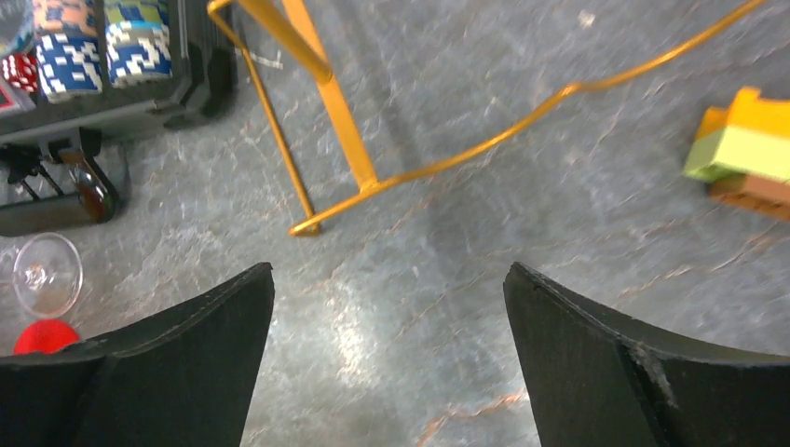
10 centimetres forward along the gripper axis — would that still leave it short of the yellow-green block at <739, 149>? Answer yes or no.
No.
What direction, left or right, puts the gripper in line with the yellow-green block at <739, 149>? Answer in a sentence.
Relative to the gripper, the yellow-green block at <739, 149> is on the right.
